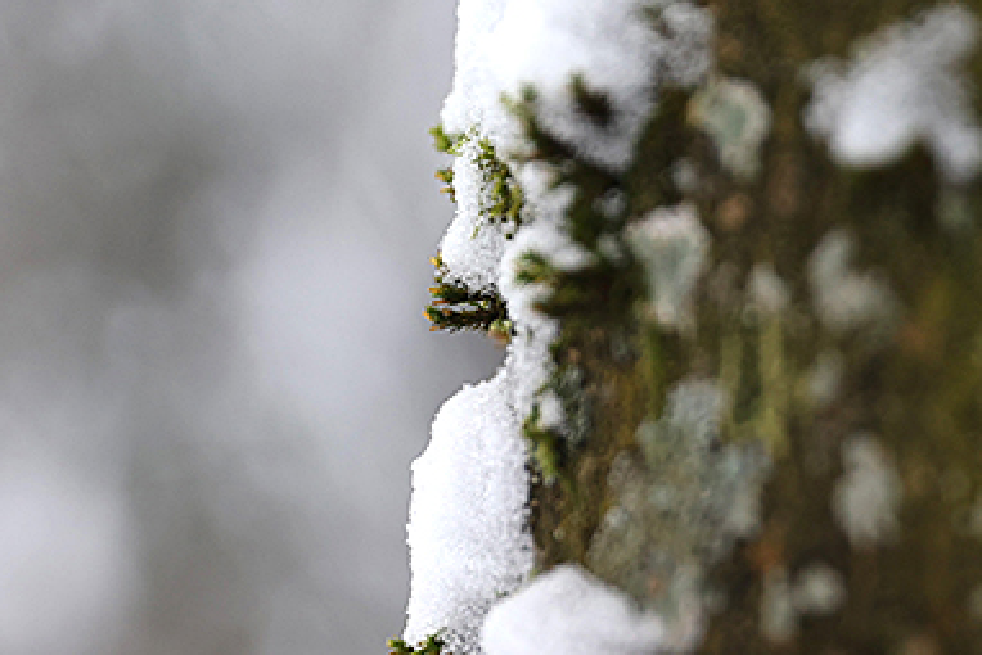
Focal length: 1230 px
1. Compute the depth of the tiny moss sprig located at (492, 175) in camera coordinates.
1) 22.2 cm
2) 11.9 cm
1)
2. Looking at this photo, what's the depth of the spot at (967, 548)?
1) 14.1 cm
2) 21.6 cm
1)
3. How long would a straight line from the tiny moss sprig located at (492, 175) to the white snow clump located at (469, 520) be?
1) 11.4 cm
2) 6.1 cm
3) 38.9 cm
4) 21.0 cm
2)
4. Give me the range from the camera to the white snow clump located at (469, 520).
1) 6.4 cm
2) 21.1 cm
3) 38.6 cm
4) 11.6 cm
2)
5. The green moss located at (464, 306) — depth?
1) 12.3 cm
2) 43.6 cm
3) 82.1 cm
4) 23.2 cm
4)
